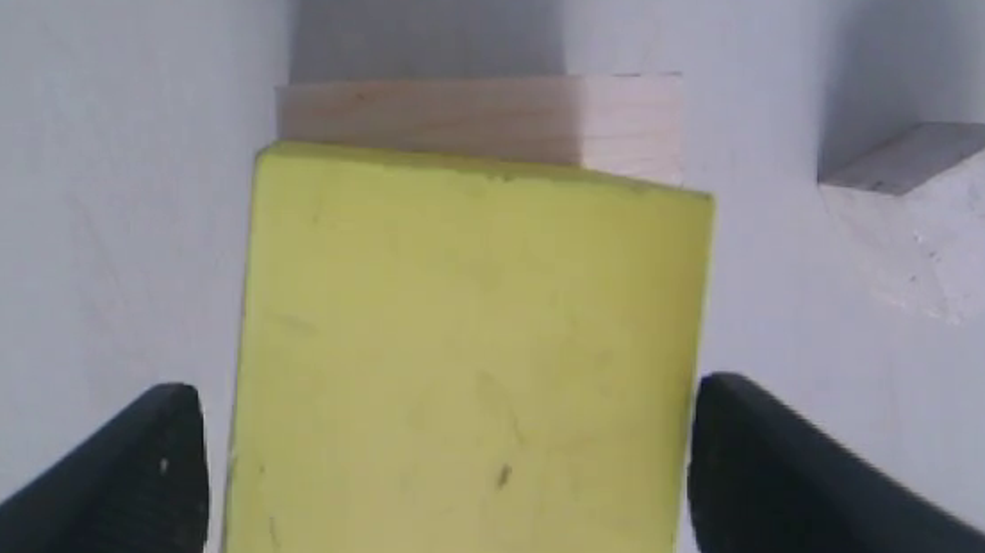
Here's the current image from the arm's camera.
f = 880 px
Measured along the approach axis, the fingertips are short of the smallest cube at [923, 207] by 0.112 metres.
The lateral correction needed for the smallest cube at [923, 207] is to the right.
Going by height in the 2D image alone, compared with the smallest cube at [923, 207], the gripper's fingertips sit lower.
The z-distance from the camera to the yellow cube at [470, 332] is 0.112 metres.
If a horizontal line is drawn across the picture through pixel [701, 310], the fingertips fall below it.
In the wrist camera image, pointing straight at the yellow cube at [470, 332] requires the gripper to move up.
